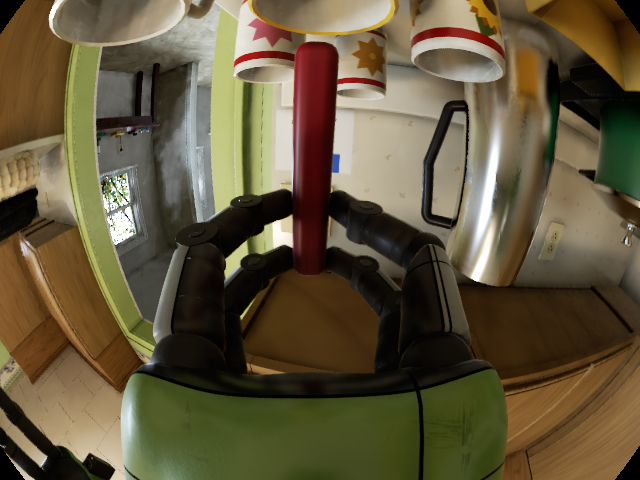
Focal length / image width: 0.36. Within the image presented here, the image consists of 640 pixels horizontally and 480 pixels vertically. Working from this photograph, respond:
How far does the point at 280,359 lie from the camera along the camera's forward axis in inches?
12.25

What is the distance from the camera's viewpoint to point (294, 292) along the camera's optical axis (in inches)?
18.44

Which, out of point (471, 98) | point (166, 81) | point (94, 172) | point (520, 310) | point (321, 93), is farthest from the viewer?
point (166, 81)

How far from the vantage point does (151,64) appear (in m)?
1.502

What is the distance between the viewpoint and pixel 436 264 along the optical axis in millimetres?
66

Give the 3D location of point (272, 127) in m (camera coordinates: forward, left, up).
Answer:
(0.435, 0.100, 0.236)

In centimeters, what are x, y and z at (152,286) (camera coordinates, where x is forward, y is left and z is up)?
(202.3, 184.8, -51.3)

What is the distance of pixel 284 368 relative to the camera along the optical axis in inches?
11.12

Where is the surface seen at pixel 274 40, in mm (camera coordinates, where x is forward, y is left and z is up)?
(145, 40, 176)

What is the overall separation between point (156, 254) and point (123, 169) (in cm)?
128.7

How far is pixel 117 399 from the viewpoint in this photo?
832 millimetres

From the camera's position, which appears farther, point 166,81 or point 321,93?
point 166,81

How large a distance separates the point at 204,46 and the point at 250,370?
260.6 centimetres

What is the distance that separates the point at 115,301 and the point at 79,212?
535mm

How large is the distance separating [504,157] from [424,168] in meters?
0.117

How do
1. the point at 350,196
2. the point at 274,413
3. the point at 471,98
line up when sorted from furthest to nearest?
1. the point at 471,98
2. the point at 350,196
3. the point at 274,413

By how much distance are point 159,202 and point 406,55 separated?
3317mm

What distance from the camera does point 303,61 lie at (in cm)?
7.7

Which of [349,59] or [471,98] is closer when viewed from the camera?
[471,98]

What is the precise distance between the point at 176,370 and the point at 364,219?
3.46 inches

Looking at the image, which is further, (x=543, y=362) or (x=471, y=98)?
(x=543, y=362)

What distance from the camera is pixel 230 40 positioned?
0.345 metres

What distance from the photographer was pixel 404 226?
8.9cm
